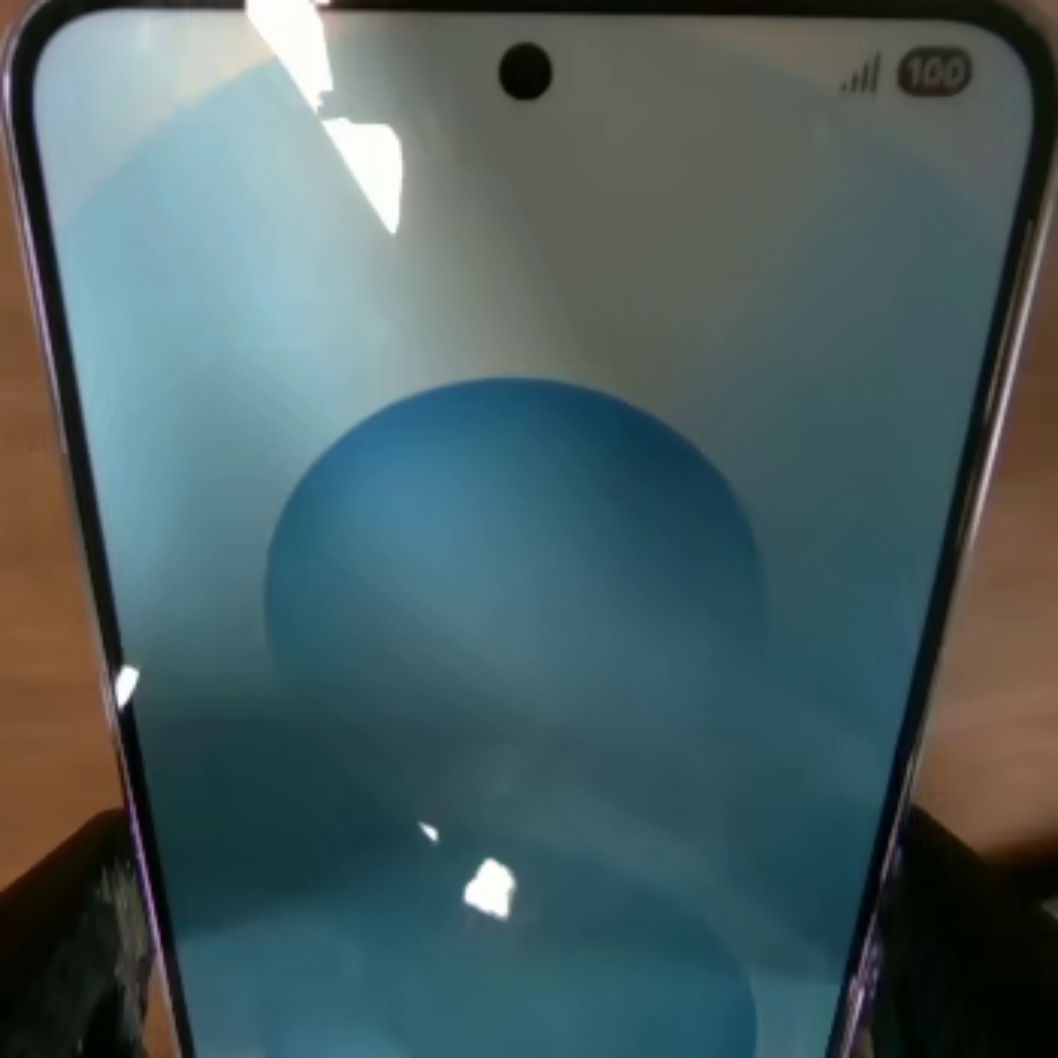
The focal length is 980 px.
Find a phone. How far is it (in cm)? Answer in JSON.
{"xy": [530, 267], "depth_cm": 6.8}
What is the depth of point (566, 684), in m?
0.081
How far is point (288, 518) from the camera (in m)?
0.075
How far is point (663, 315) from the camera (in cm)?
6.9
